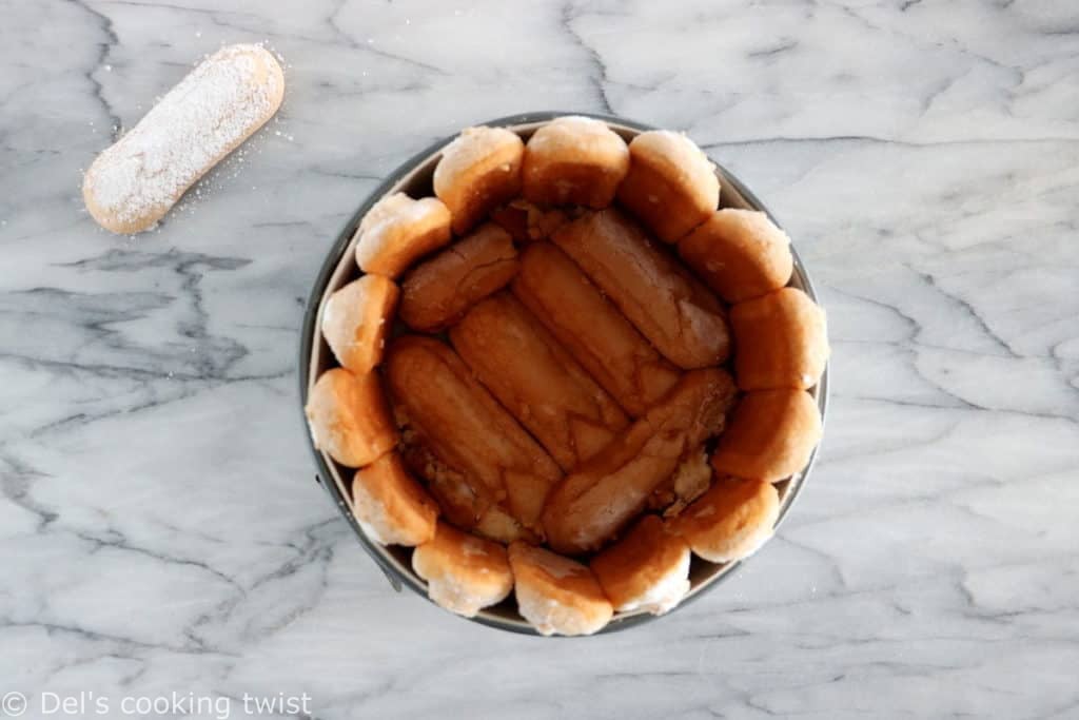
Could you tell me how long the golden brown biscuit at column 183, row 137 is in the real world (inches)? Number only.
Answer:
3.8
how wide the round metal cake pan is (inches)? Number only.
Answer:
7.4
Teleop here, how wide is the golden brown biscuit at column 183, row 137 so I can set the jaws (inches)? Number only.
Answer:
1.3
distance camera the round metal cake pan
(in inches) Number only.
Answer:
22.1
